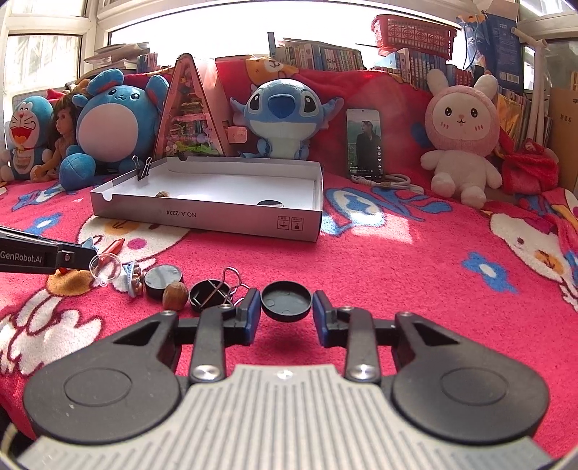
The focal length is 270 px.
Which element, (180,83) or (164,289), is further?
(180,83)

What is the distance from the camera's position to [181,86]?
1.448 feet

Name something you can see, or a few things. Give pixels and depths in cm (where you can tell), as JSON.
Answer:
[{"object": "black round lid", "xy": [286, 301], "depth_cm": 16.0}, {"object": "clear cup", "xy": [106, 269]}, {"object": "phone", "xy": [365, 144], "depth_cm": 51.1}, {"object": "pink rabbit", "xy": [459, 133], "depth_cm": 40.9}, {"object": "black binder clip", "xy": [211, 294], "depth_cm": 18.2}, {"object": "nut", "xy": [175, 295], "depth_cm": 17.7}]

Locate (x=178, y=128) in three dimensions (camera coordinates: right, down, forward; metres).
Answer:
(-0.215, -0.204, 0.487)

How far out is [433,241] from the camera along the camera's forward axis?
0.29 meters

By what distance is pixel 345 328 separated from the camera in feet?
0.30

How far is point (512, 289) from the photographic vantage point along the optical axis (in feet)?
0.67

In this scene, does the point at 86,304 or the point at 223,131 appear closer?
the point at 86,304

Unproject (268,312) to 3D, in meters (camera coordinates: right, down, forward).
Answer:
(-0.010, 0.049, 0.154)

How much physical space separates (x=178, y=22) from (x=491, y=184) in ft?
3.30

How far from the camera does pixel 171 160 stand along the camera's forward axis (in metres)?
0.48

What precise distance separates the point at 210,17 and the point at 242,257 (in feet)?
2.75

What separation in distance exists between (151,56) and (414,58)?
0.64 m

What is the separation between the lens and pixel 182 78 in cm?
43.2

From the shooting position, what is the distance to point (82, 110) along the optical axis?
16.56 inches

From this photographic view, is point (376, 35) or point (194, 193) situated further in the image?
point (376, 35)

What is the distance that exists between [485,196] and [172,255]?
53.6cm

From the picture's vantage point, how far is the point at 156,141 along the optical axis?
487 mm
